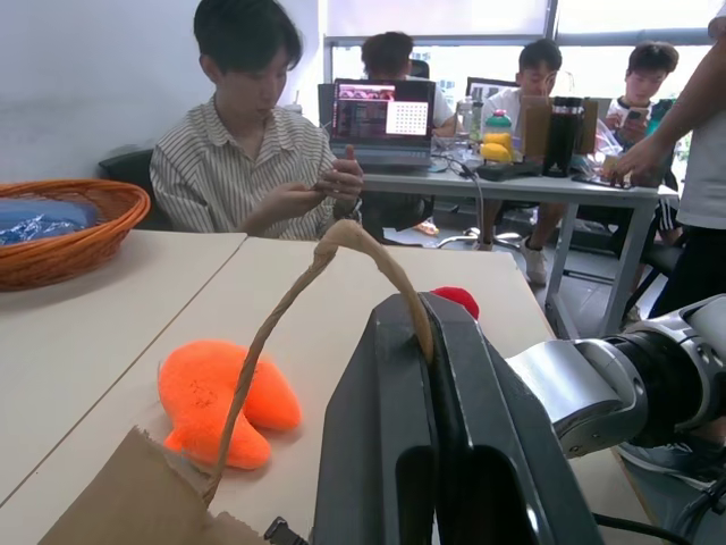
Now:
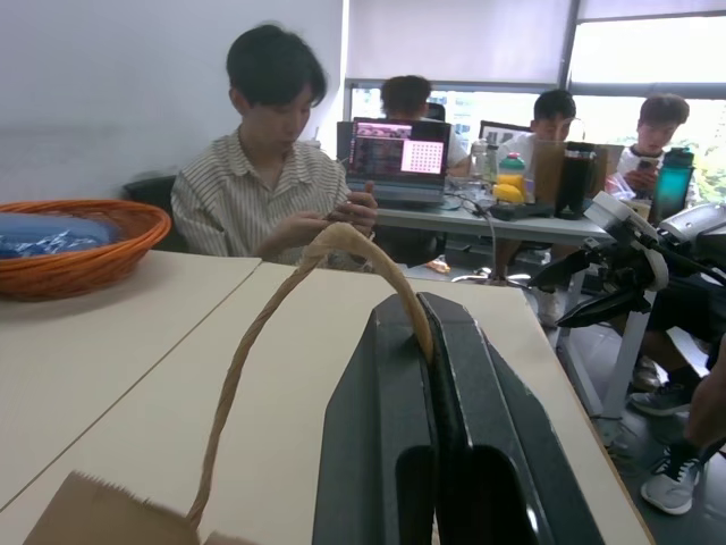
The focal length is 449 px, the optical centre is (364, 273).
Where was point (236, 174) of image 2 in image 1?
[215, 144]
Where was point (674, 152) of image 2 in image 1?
[662, 104]
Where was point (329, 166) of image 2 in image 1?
[312, 132]
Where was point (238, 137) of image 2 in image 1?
[214, 106]
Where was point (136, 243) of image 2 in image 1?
[116, 225]
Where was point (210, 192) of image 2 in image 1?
[189, 165]
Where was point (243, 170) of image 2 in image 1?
[222, 141]
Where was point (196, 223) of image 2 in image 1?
[178, 197]
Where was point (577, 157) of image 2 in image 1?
[565, 112]
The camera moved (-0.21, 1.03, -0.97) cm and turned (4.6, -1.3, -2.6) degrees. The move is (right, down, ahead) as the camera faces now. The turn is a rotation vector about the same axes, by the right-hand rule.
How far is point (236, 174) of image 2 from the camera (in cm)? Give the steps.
In image 1: (215, 144)
Lens distortion: small
With the camera's turn undone = (215, 144) rotated by (-4.6, 1.3, 2.6) degrees = (234, 177)
Disparity in y = 177 - 174 = 3 px, too small to triangulate
Depth by eye ≈ 94.0 cm
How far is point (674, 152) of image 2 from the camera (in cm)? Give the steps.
In image 1: (662, 104)
Lens distortion: small
With the camera's turn undone = (662, 104) rotated by (-4.6, 1.3, 2.6) degrees = (676, 155)
Disparity in y = 155 - 152 = 3 px, too small to triangulate
Depth by eye ≈ 105.9 cm
